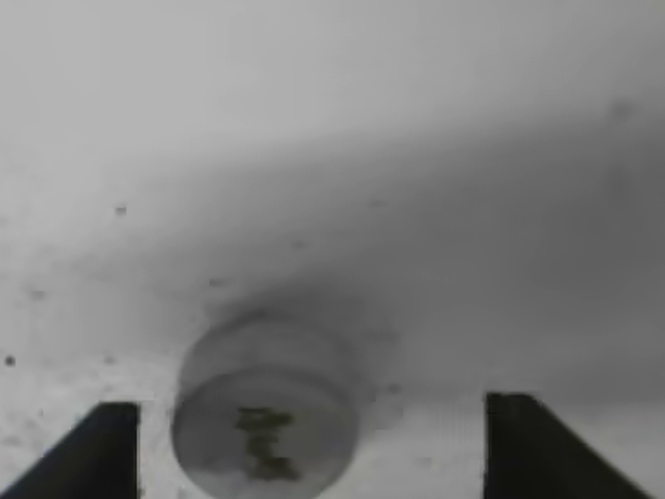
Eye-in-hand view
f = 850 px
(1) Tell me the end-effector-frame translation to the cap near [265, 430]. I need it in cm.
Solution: 0.7 centimeters to the left, 0.3 centimeters up and 0.4 centimeters forward to get there.
